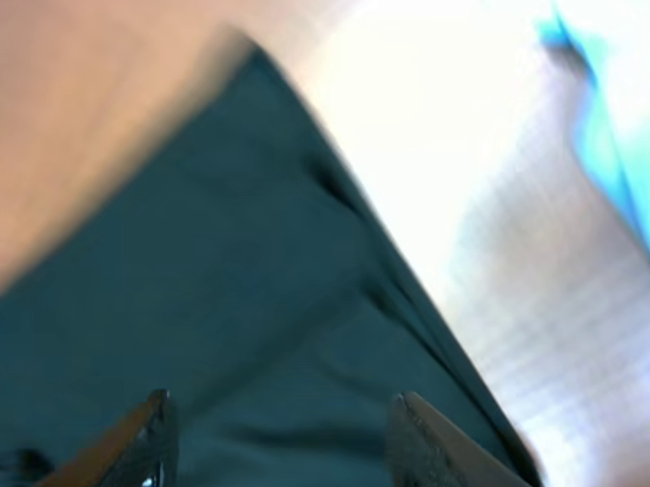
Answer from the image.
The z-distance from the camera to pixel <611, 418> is 24.5 centimeters.
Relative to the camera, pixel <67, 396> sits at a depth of 40.7 centimeters.
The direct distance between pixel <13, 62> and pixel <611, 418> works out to 46.8 centimeters.
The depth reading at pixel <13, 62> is 35.1 centimeters.
